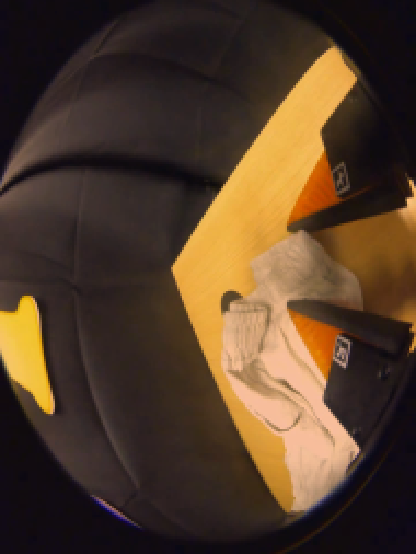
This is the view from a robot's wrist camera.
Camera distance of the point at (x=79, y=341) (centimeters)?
about 18.9 centimetres
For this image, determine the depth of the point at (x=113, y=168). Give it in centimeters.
about 28.8 centimetres
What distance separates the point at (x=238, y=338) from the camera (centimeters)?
about 15.2 centimetres
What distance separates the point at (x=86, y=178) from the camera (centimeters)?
about 24.7 centimetres
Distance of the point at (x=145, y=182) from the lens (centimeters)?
about 33.6 centimetres
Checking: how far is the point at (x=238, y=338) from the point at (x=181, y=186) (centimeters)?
about 37.1 centimetres
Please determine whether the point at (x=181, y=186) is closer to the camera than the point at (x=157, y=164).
no
